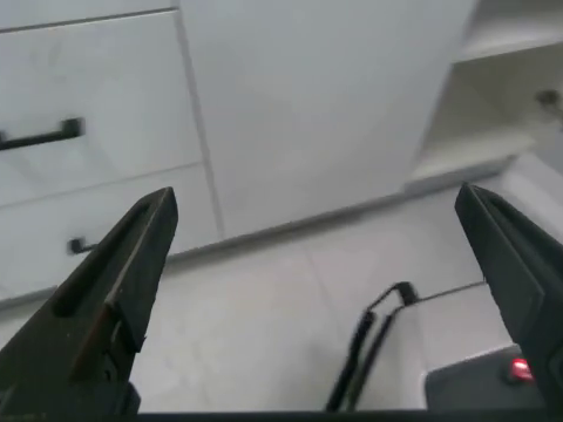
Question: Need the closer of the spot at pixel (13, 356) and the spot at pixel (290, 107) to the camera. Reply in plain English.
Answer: Looking at the spot at pixel (13, 356) and the spot at pixel (290, 107), the camera sits closer to the spot at pixel (13, 356).

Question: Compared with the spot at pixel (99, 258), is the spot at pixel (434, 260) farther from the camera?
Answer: Yes.

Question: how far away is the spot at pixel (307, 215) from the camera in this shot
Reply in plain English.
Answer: The camera is separated from the spot at pixel (307, 215) by 30.0 inches.

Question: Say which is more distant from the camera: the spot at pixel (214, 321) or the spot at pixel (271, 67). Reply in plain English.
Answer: Between the spot at pixel (271, 67) and the spot at pixel (214, 321), the one that lies farther from the camera is the spot at pixel (214, 321).

